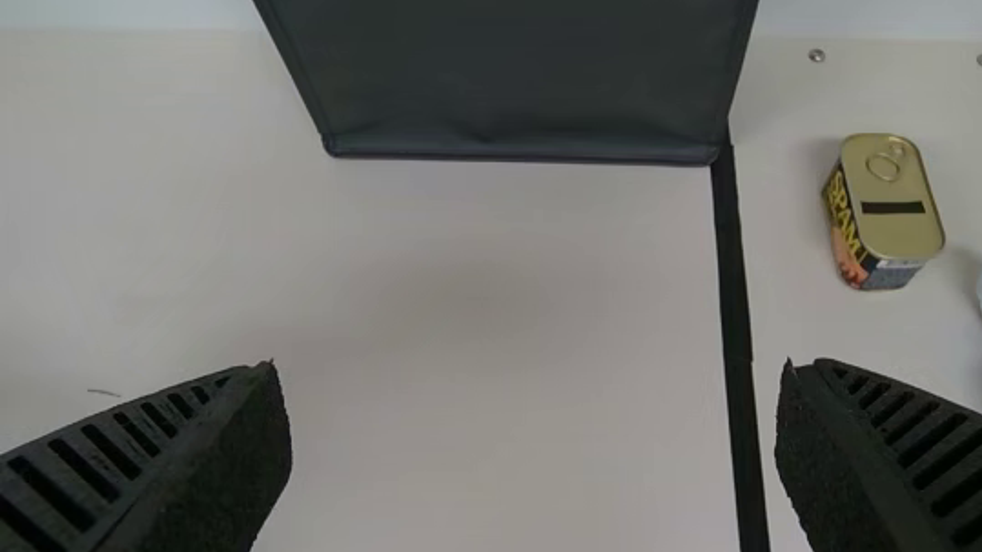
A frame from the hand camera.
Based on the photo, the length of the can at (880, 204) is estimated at 11 centimeters.
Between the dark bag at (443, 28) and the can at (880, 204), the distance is 30 centimeters.
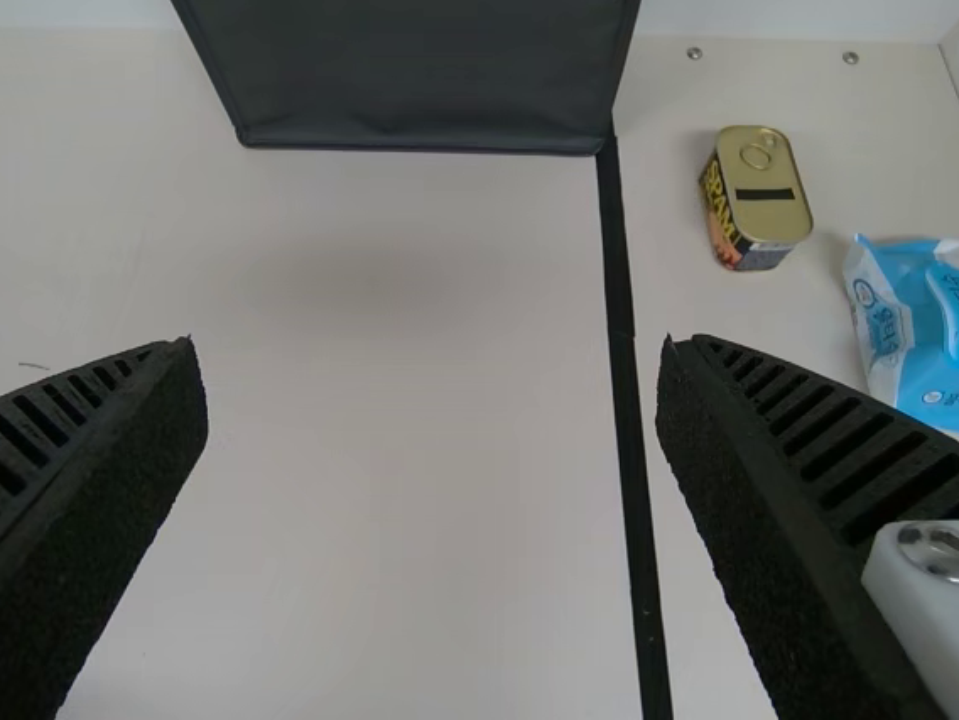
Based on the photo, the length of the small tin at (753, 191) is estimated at 11 centimeters.
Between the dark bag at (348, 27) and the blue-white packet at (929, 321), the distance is 42 centimeters.
